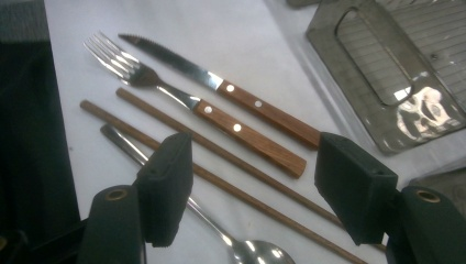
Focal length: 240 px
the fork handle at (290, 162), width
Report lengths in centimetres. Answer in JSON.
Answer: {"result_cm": 1.4}
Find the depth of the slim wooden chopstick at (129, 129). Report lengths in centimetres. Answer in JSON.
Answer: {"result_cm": 18.6}
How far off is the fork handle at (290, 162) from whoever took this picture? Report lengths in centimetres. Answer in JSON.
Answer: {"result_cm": 18.3}
